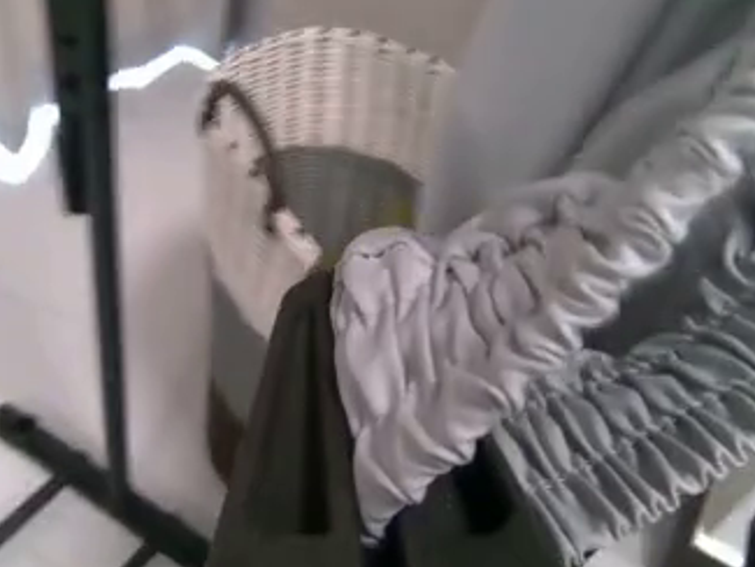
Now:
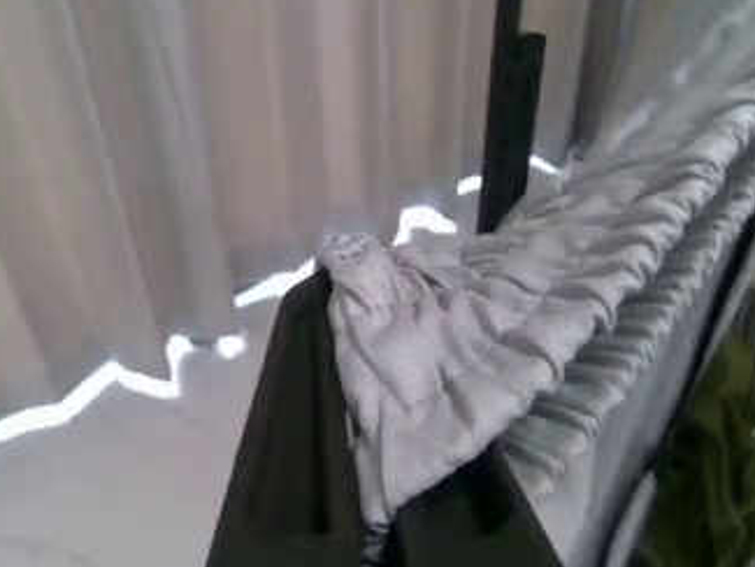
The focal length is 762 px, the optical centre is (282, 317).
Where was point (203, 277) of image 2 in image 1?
out of view
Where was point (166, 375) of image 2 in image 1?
out of view
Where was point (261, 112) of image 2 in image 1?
out of view
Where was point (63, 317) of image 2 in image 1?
out of view
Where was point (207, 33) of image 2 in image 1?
out of view
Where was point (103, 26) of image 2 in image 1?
out of view
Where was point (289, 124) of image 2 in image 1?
out of view
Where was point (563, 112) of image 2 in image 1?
out of view
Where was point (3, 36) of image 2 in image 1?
out of view
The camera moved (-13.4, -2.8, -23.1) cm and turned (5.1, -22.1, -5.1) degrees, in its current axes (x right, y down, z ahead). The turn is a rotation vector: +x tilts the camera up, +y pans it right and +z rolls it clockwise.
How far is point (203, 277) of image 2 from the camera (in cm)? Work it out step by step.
In image 1: out of view, so can't triangulate
Estimated depth ≈ 140.2 cm
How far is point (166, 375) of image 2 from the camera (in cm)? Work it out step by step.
In image 1: out of view, so can't triangulate
Estimated depth ≈ 142.7 cm
